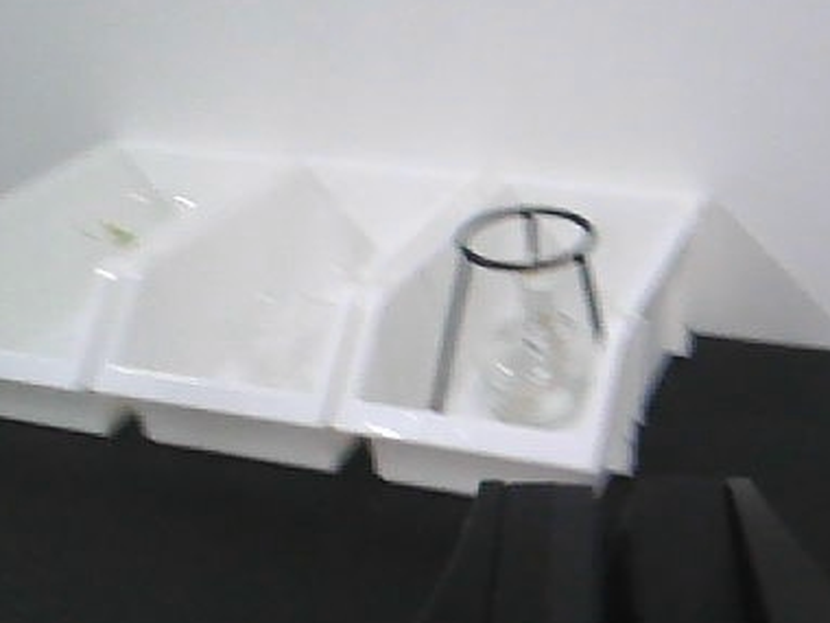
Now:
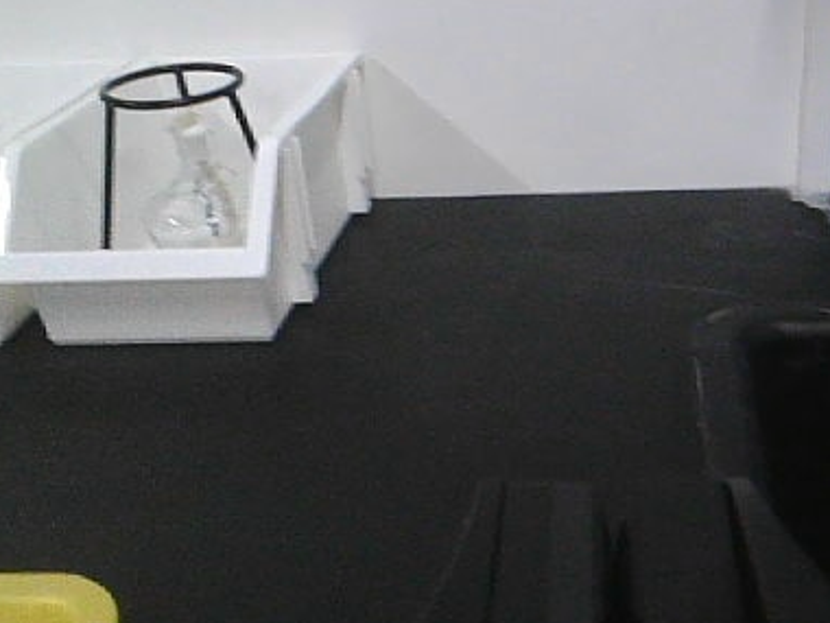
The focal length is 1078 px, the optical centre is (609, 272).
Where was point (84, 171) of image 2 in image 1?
[430, 309]
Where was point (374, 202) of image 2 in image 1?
[695, 341]
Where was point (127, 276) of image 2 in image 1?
[464, 447]
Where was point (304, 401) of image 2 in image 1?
hidden
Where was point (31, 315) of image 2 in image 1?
[362, 445]
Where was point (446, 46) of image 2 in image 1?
[793, 196]
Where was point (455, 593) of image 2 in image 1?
on the gripper
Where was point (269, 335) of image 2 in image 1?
hidden
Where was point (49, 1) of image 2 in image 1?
[412, 112]
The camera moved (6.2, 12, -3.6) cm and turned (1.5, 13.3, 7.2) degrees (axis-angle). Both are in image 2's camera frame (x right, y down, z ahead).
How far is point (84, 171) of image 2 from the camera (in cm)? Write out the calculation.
Same point in image 1: (430, 309)
Lens distortion: small
Corrected for the turn = (430, 309) rotated by (-1.5, -13.3, -7.2) degrees = (166, 381)
Disparity in y = 381 - 171 = 210 px
Pixels from centre = 381 - 272 = 109 px
Depth = (focal length · move down - pixels from centre · move ahead) / disparity = (1078 · 12 - 109 · (-3.6)) / 210 = (12936 - (-392.4)) / 210 = 13328.4 / 210 = 63.5 cm
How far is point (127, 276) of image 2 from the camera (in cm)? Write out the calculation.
Same point in image 1: (464, 447)
Lens distortion: small
Corrected for the turn = (464, 447) rotated by (-1.5, -13.3, -7.2) degrees = (223, 522)
Disparity in y = 522 - 276 = 246 px
Pixels from centre = 522 - 272 = 250 px
Depth = (focal length · move down - pixels from centre · move ahead) / disparity = (1078 · 12 - 250 · (-3.6)) / 246 = (12936 - (-900)) / 246 = 13836 / 246 = 56.2 cm
